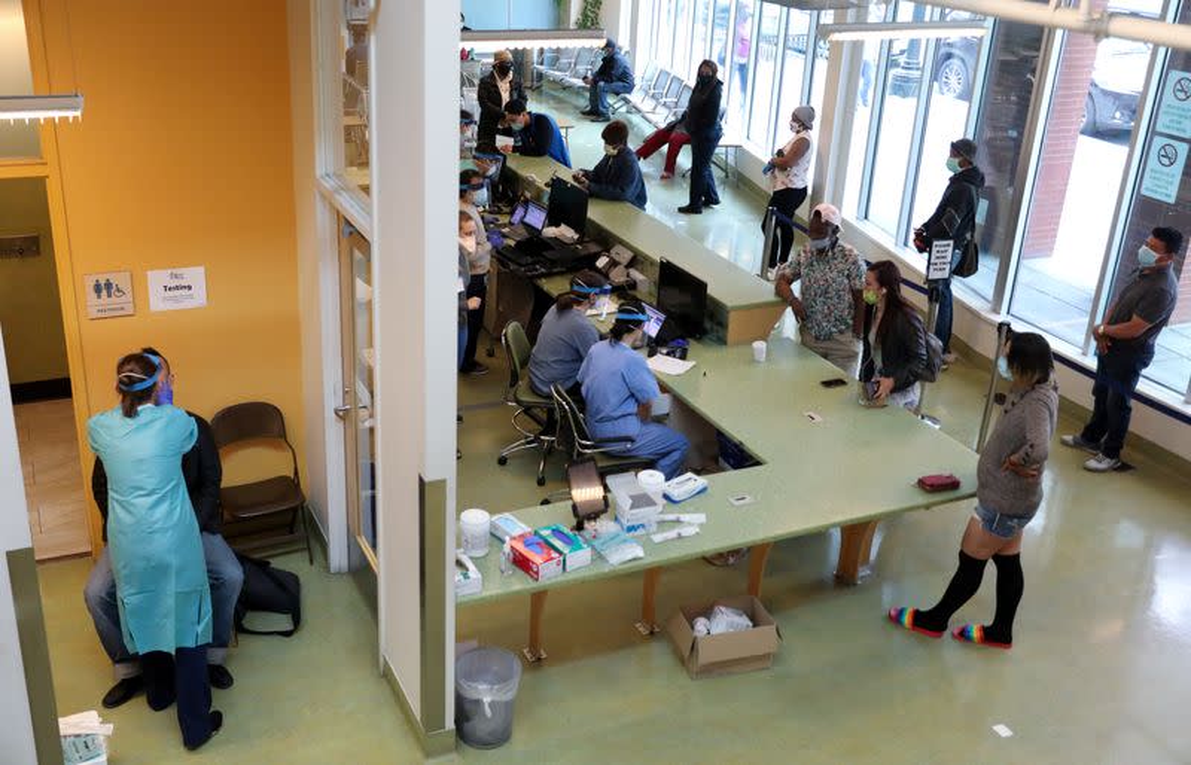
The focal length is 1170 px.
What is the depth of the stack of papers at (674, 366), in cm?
721.5
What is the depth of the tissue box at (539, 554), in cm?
497.9
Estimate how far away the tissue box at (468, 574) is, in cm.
487.5
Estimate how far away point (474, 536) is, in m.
5.06
